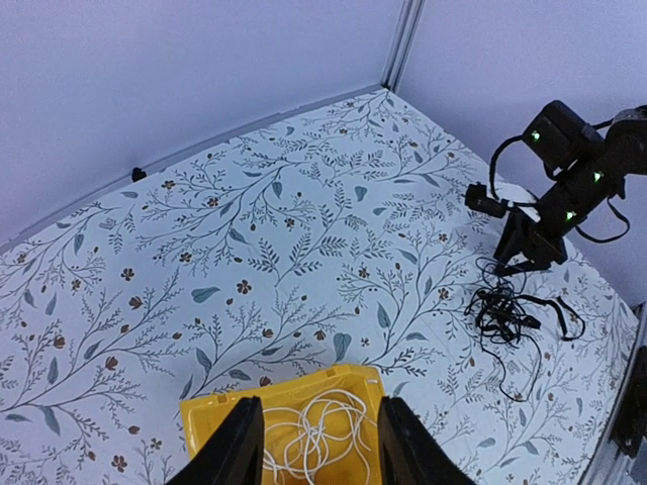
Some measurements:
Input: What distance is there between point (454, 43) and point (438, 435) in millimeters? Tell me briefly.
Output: 661 mm
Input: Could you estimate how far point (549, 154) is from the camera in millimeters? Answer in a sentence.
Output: It's roughly 293 mm from the lens.
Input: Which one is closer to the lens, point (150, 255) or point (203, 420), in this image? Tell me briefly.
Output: point (203, 420)
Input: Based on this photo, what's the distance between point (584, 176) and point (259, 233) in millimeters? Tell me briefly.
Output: Roughly 384 mm in a straight line.
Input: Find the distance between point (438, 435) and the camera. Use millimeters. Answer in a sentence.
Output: That's 308 mm.
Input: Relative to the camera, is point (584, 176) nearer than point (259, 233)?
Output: Yes
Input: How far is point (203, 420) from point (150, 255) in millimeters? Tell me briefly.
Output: roughly 227 mm
